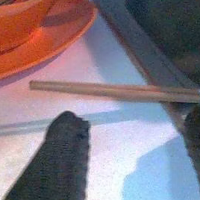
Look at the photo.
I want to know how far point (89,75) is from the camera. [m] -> about 0.262m
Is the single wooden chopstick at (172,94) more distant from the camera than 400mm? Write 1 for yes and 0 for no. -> 0
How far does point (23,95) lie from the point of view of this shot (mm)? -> about 243mm
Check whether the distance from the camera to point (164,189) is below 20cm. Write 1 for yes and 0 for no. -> 1
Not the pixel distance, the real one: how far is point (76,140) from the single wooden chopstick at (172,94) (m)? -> about 0.137m
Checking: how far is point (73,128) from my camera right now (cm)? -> about 9.4cm
